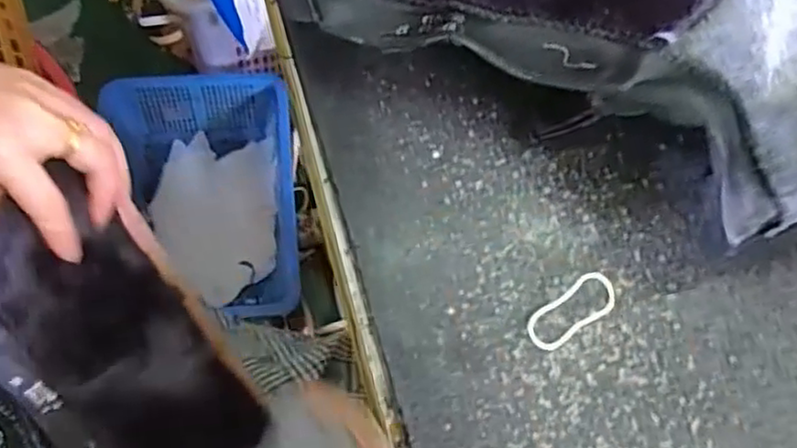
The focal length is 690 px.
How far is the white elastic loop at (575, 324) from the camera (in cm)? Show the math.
Endpoints: (529, 340), (612, 283)
Physical size ≈ 5.0 cm
Size in pixels = √((612 - 529)² + (340 - 283)²) = 101 px
Distance = focal length · physical size / size in pixels = 690 · 5.0 / 101 = 34.2 cm
